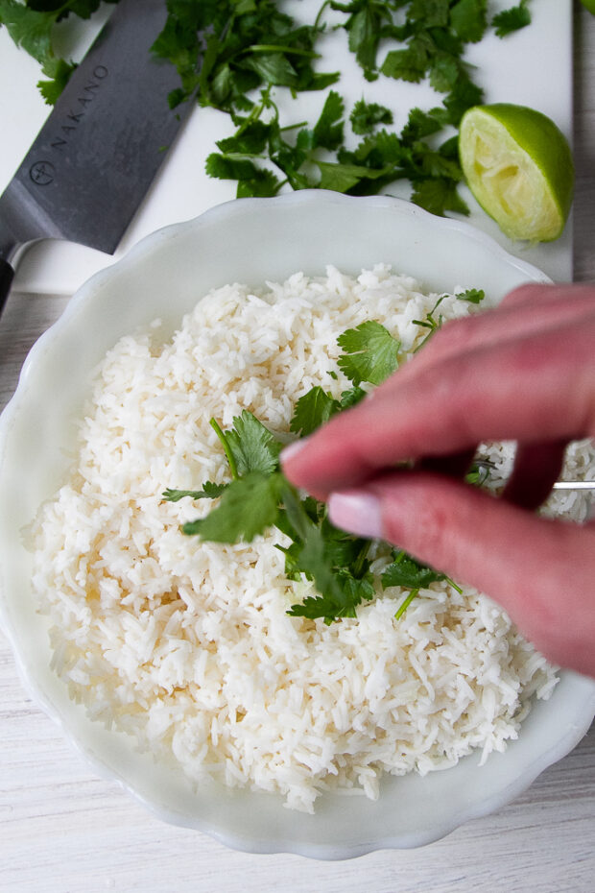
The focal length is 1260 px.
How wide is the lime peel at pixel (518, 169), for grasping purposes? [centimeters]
Around 5 cm.
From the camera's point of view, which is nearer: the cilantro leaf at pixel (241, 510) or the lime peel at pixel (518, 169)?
The cilantro leaf.
